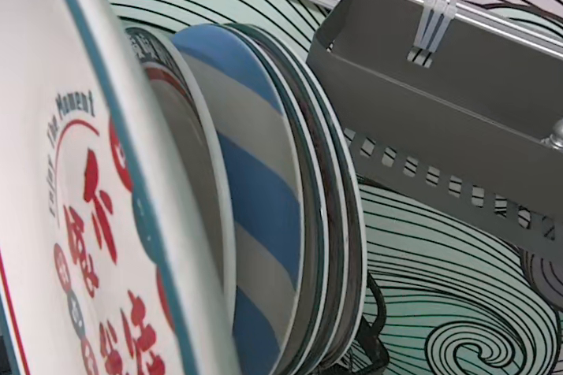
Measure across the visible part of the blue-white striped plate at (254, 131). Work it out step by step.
Actual size ≈ 14.6 cm
Opposite edges: (220, 27), (285, 340)
Size in pixels = √((285 − 220)² + (340 − 27)²) = 320 px
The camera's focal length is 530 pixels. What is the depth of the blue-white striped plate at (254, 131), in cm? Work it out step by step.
Depth = focal length × actual size ÷ size in pixels = 530 × 14.6 ÷ 320 = 24.2 cm
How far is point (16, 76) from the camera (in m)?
0.172
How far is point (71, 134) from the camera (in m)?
0.151
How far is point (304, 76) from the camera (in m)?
0.252
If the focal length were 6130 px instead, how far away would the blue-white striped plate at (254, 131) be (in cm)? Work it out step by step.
Depth = focal length × actual size ÷ size in pixels = 6130 × 14.6 ÷ 320 = 279.7 cm
